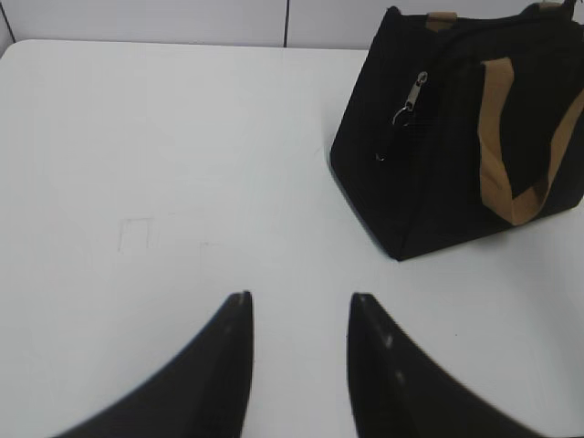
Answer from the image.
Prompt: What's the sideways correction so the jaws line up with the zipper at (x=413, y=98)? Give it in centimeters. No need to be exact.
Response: right: 10 cm

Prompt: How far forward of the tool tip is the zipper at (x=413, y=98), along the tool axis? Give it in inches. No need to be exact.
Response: ~11 in

